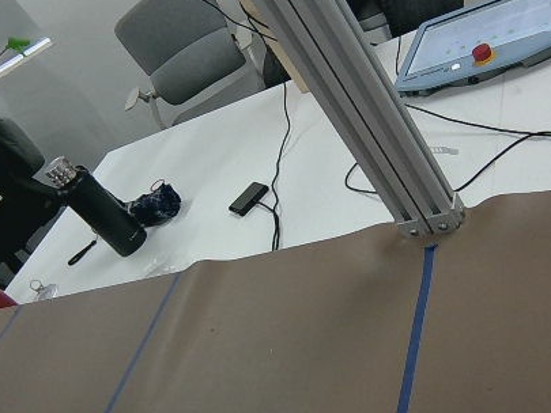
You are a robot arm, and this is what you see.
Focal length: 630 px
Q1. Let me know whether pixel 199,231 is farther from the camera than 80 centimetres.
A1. Yes

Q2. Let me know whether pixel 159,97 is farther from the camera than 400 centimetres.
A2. No

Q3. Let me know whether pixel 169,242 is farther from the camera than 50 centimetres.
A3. Yes

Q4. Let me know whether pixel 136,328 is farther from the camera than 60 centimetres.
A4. Yes

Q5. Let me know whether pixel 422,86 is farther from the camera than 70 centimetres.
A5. Yes

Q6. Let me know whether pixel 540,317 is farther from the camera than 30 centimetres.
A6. Yes

